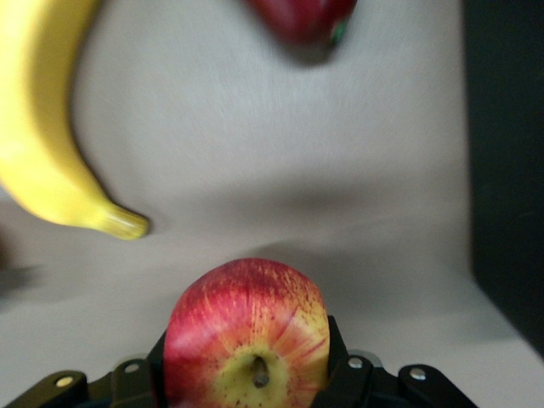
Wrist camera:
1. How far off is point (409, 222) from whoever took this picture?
20.4 centimetres.
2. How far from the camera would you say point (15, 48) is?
15.9 centimetres.
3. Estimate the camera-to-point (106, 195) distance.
21.0 centimetres.
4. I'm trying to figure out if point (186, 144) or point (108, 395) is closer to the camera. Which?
Point (108, 395).
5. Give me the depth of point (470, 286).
21.2 centimetres.
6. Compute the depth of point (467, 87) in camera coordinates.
18.4 centimetres.
